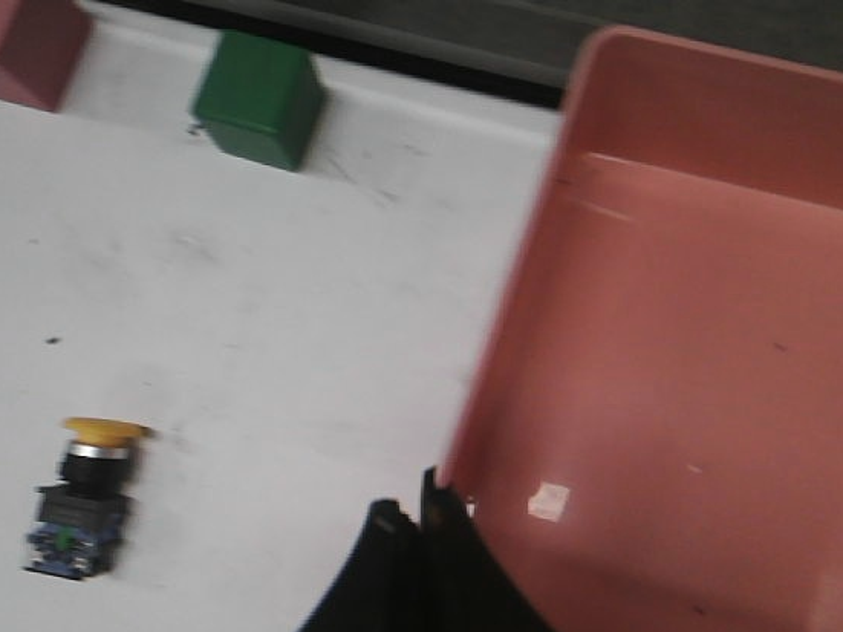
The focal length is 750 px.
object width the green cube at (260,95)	6 cm
